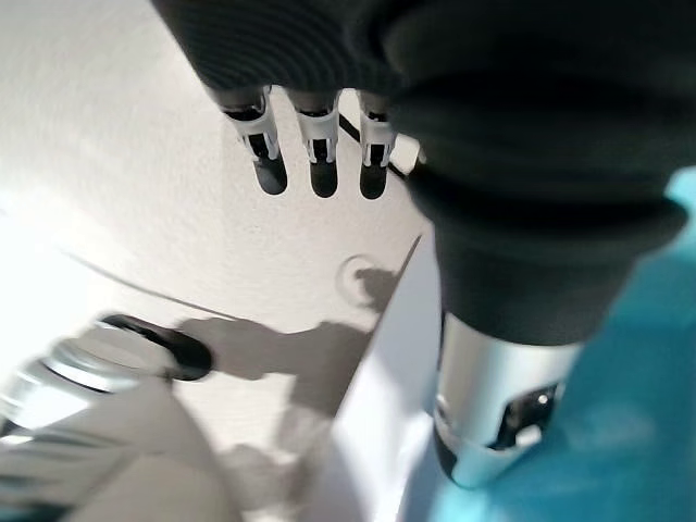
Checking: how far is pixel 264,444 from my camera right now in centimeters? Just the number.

62.5

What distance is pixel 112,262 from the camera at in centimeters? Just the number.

56.2

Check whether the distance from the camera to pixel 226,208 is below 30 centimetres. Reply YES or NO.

NO

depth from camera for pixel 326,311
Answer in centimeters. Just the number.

69.3

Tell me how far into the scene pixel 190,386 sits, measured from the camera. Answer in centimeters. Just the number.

59.0

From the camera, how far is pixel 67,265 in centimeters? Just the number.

53.5

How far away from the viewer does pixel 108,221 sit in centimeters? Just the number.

56.5

